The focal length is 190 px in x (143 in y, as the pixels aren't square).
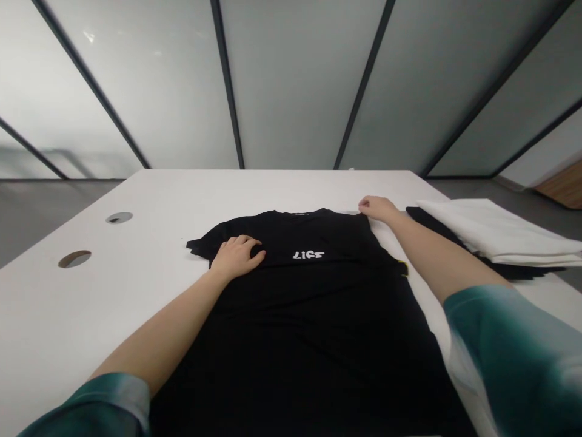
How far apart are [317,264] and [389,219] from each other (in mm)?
220

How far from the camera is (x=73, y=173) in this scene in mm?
2032

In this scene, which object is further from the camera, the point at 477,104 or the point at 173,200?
the point at 477,104

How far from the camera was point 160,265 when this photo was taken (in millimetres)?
417

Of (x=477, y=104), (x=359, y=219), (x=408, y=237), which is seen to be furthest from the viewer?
(x=477, y=104)

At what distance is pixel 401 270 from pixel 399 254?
0.161ft

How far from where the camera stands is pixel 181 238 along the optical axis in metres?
0.475

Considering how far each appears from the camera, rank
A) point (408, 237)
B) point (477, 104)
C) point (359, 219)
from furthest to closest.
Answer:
point (477, 104)
point (359, 219)
point (408, 237)

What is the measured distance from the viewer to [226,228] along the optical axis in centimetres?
50.9

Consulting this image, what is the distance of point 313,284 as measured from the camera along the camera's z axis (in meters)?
0.380

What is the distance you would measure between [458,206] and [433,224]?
0.077 meters

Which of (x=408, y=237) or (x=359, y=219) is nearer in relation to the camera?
(x=408, y=237)

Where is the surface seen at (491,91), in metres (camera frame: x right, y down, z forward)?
(1.504, -1.276, 1.567)

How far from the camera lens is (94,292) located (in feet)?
1.180

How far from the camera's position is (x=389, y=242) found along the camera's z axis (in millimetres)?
488

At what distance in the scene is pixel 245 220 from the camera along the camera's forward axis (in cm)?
54.2

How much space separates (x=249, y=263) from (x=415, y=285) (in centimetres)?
34.4

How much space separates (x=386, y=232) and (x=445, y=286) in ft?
0.776

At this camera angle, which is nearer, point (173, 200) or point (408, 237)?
point (408, 237)

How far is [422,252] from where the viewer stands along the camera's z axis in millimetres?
348

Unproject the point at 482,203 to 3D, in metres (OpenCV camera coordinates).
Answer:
(0.502, -0.054, 0.545)

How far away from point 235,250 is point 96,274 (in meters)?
0.330

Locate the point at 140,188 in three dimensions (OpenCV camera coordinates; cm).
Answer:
(-56.9, -15.3, 66.6)
